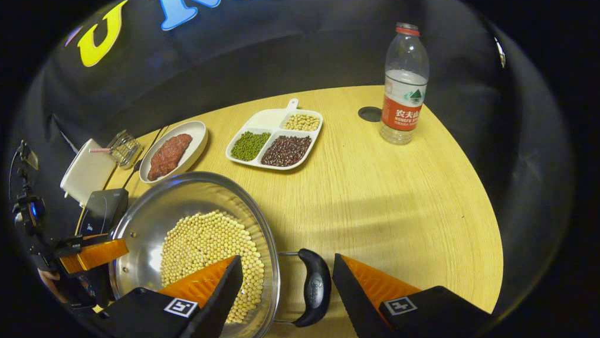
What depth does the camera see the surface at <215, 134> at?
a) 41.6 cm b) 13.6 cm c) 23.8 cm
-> a) 41.6 cm
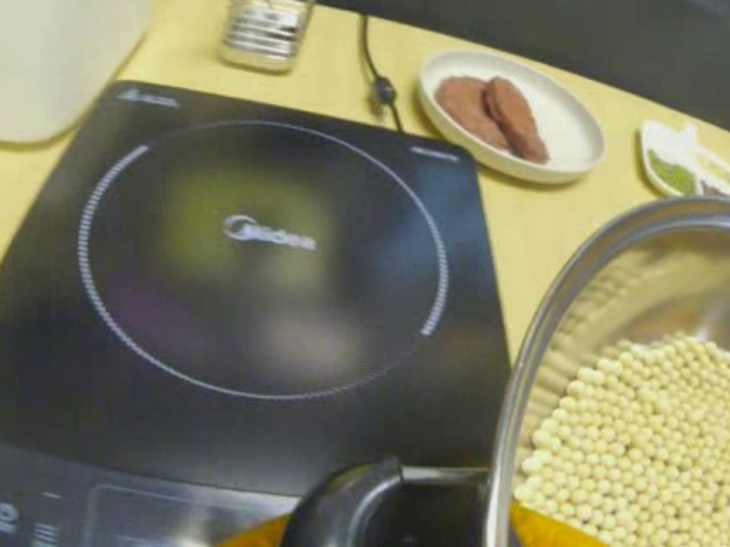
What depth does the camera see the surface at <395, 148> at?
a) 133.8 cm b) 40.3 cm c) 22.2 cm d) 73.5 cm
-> b) 40.3 cm
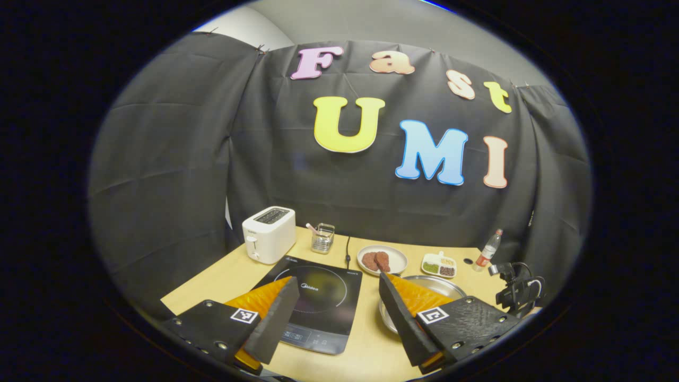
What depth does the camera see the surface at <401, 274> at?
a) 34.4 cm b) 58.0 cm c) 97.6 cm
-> b) 58.0 cm
